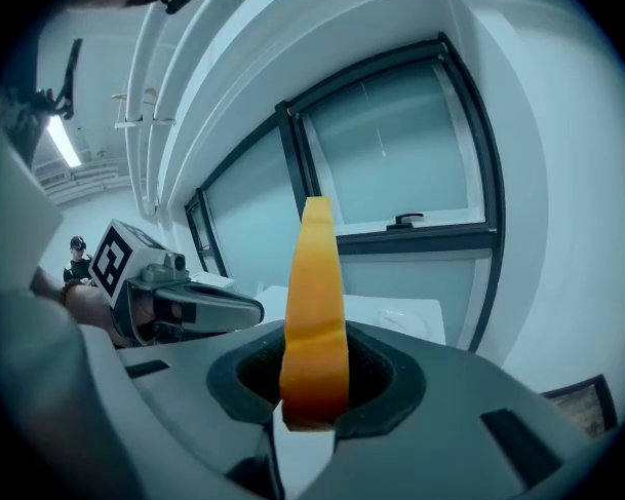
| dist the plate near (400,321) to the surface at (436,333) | 0.104 meters |
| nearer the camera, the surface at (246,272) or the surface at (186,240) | The surface at (246,272) |
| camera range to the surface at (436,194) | 0.529 meters |
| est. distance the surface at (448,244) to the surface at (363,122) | 0.669 meters |
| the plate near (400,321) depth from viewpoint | 0.385 meters |
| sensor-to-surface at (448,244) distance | 0.515 meters |
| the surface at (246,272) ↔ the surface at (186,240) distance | 1.637 meters |
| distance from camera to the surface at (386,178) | 0.630 meters |
